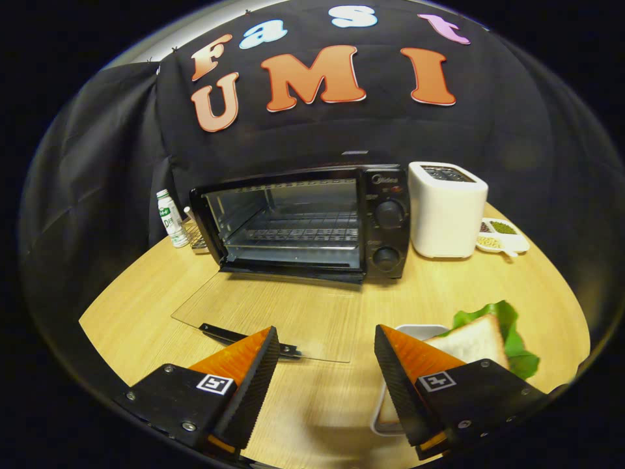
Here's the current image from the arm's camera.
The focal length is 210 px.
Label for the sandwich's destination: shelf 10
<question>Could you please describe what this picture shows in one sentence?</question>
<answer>A wide-angle view from a gripper shows a wooden table with a black toaster oven, a white appliance, a bottle and some food in white containers, in front of a dark cloth backdrop with colourful letters.</answer>
<question>Which has more distance from the camera: the small white dish at (503, 235) or the small white bottle at (170, 218)? Answer in a sentence.</question>
<answer>The farther one is the small white bottle.</answer>
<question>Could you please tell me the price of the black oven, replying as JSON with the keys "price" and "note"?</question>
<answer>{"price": null, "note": "I'm sorry, the price can't be told from the photo."}</answer>
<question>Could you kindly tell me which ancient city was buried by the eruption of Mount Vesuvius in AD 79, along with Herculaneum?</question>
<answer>Pompeii.</answer>
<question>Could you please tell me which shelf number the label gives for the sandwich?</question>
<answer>The label gives shelf 10 for the sandwich.</answer>
<question>Give the 3D distance separating the small white bottle at (170, 218) and the small white dish at (503, 235). Tell me briefly.</question>
<answer>Close to 80.4 cm.</answer>
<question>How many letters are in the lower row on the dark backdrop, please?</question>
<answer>Three letters.</answer>
